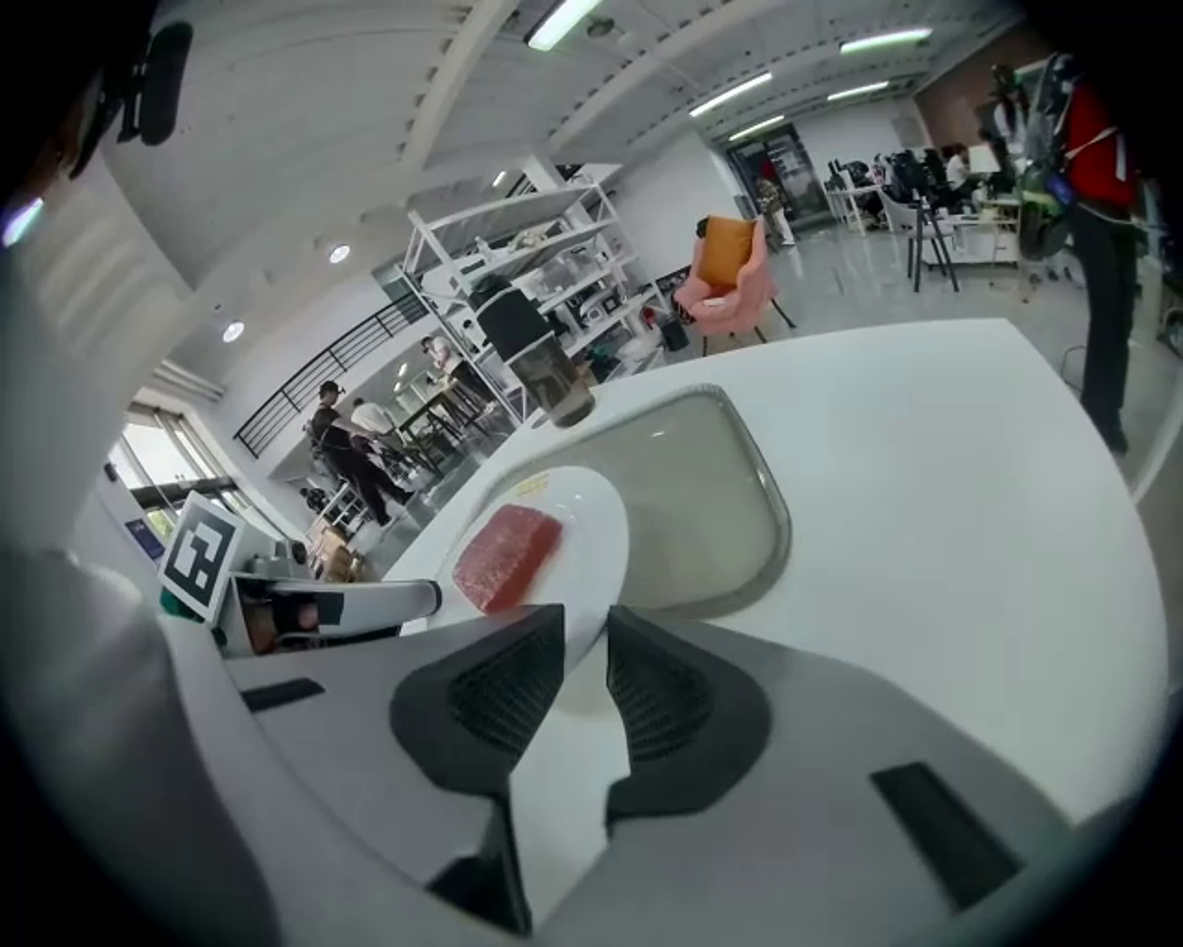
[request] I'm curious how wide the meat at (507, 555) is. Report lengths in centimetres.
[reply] My estimate is 5.9 centimetres.
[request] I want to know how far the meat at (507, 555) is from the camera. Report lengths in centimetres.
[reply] About 13.8 centimetres.
